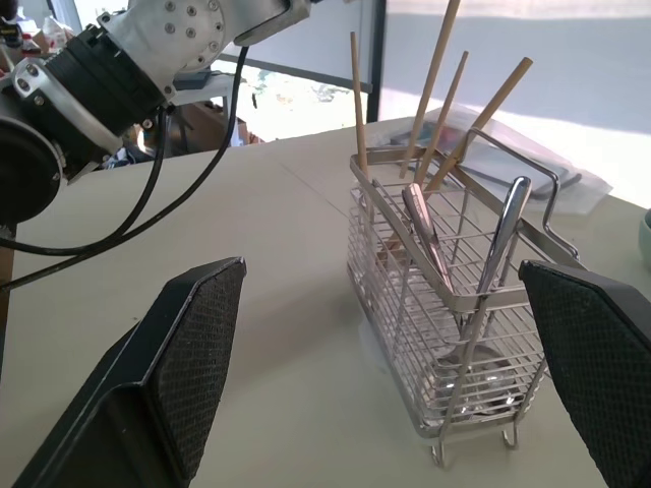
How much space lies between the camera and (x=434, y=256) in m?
0.25

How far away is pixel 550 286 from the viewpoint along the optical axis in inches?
3.48

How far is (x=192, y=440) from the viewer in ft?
0.23

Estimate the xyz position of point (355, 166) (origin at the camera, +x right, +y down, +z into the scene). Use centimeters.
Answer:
(2.9, -6.3, 32.7)

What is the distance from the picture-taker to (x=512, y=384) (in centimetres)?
28.8

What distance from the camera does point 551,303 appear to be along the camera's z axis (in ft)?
0.29

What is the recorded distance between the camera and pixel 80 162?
24.0cm

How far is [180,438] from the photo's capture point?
65mm

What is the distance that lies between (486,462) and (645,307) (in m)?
0.24

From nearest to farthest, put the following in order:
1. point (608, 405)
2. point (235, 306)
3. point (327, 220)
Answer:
point (608, 405) → point (235, 306) → point (327, 220)

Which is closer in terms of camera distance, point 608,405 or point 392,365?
point 608,405

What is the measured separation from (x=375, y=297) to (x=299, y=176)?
0.34 metres

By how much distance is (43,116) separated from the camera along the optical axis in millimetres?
221

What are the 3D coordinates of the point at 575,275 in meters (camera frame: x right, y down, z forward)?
(0.053, 0.007, 0.082)

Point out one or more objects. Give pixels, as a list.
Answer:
- metal spoon (499, 244)

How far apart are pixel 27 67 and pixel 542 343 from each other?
27.2 cm

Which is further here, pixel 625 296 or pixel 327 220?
pixel 327 220
